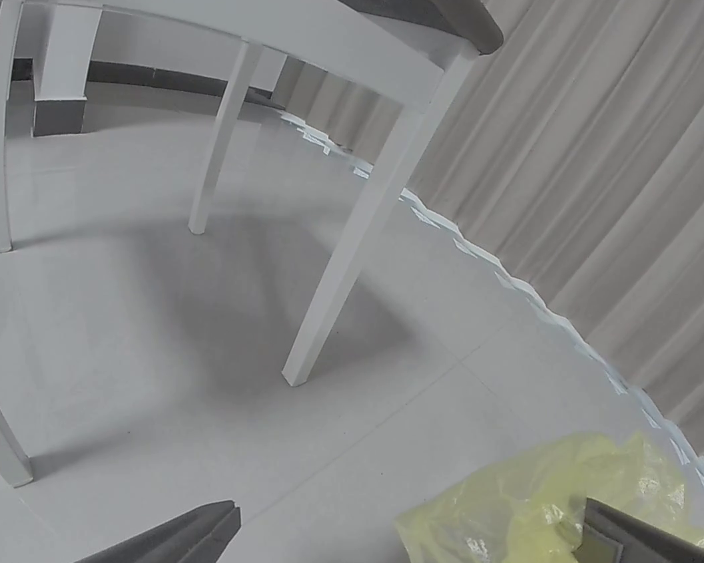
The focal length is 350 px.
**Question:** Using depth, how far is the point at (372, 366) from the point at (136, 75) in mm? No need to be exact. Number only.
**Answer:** 1661

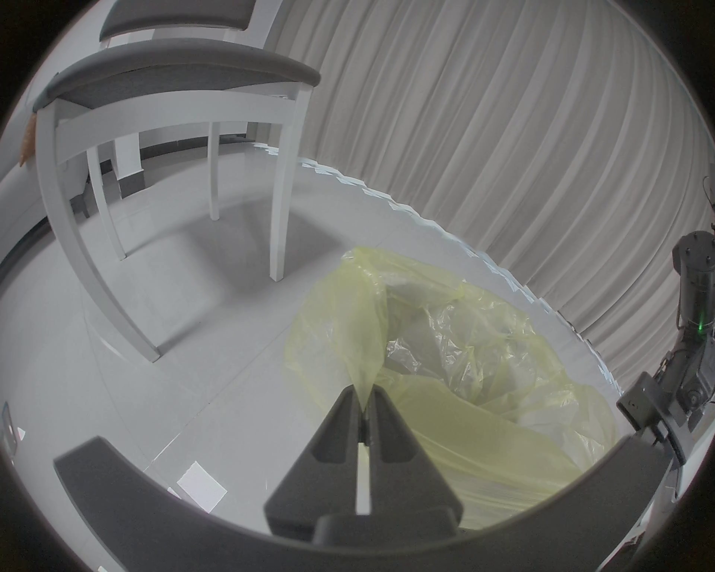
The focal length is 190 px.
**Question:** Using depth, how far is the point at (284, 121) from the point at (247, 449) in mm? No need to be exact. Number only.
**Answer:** 509

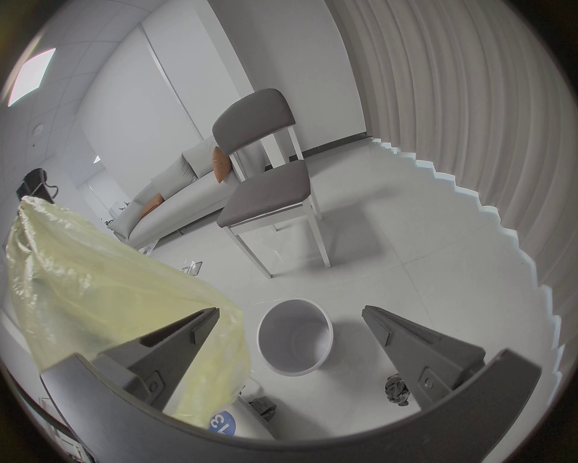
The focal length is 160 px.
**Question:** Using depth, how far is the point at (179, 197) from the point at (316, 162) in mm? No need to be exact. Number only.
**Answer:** 1616

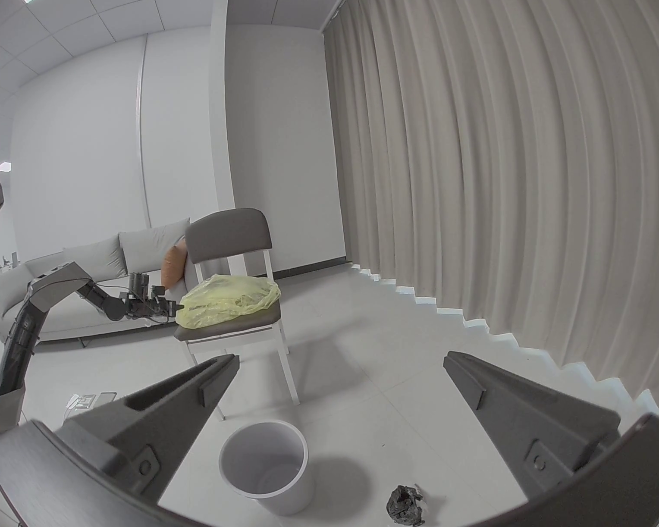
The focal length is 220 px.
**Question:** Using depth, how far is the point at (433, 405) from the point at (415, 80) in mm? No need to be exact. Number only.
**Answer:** 1777

